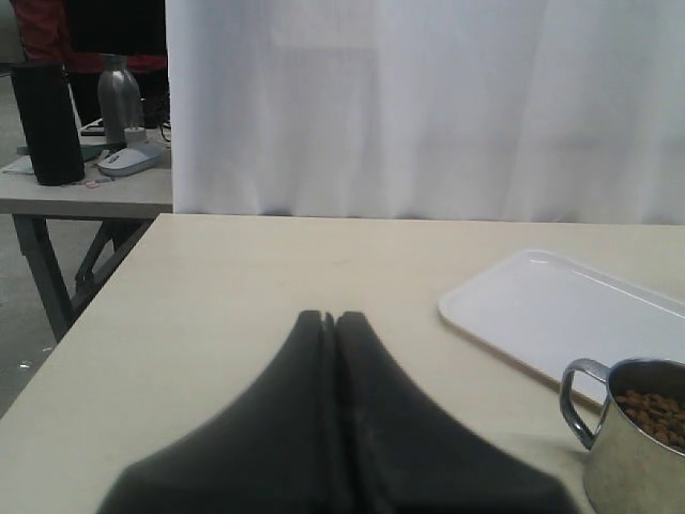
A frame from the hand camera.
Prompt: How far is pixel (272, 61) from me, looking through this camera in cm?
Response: 63.8 cm

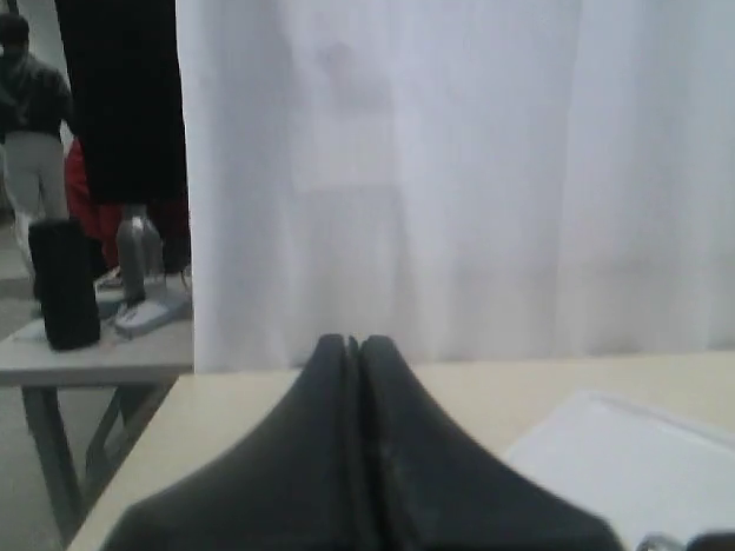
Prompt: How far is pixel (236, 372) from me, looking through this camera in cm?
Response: 75.7 cm

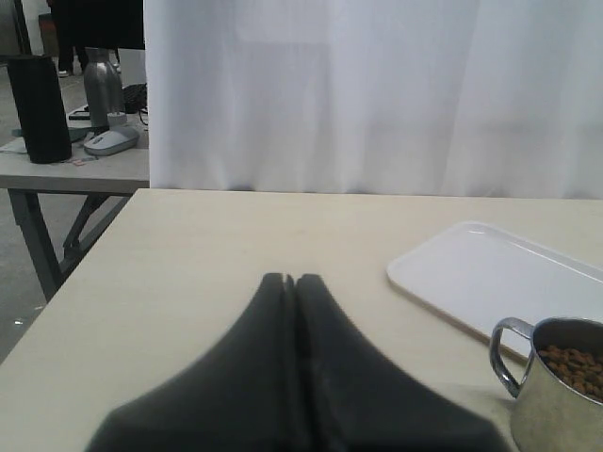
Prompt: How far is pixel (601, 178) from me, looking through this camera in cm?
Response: 70.3 cm

